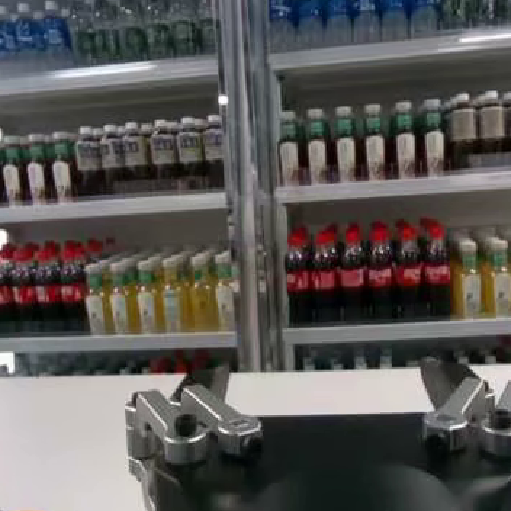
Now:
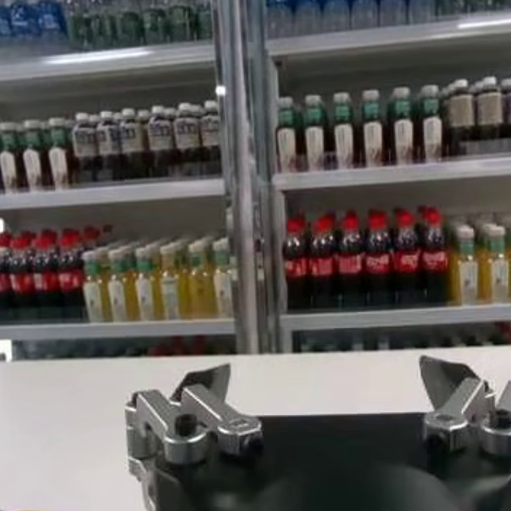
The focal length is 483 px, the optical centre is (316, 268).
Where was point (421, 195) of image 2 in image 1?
[424, 208]
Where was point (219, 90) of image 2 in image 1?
[222, 103]
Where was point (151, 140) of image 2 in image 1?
[154, 153]
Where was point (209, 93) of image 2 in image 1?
[212, 107]
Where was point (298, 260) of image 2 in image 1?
[300, 273]
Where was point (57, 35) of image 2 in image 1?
[62, 50]
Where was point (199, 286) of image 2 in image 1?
[201, 299]
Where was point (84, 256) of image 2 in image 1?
[87, 268]
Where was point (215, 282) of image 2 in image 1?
[217, 295]
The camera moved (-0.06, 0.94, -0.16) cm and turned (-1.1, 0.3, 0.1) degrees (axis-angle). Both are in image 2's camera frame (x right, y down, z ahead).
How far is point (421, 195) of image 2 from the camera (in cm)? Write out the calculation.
Match in image 1: (424, 208)
Lens distortion: small
Corrected for the turn = (424, 208) rotated by (1.1, -0.3, -0.1) degrees = (422, 198)
Disparity in y = 198 - 195 = 3 px, too small to triangulate
Depth ≈ 145.7 cm
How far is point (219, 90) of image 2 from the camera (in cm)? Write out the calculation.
Match in image 1: (222, 103)
Lens distortion: small
Corrected for the turn = (222, 103) rotated by (1.1, -0.3, -0.1) degrees = (218, 93)
Disparity in y = 93 - 90 = 3 px, too small to triangulate
Depth ≈ 108.0 cm
